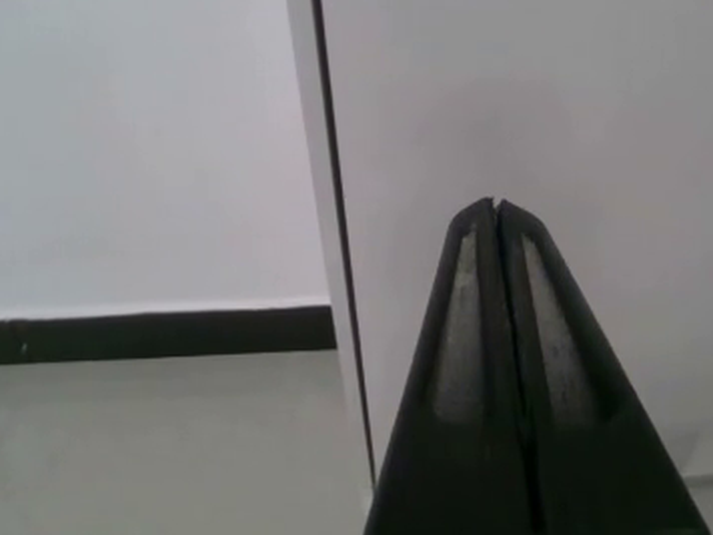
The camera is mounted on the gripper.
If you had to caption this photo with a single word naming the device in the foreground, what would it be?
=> Gripper
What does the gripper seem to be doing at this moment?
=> Facing a pale panel, jaws closed
Is it the spot at pixel (391, 347) or the spot at pixel (105, 123) that's closer to the camera?
=> the spot at pixel (391, 347)
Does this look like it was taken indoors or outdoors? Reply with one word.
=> Indoors
What distance is the point at pixel (607, 83) from the camera at?
=> about 25.7 cm
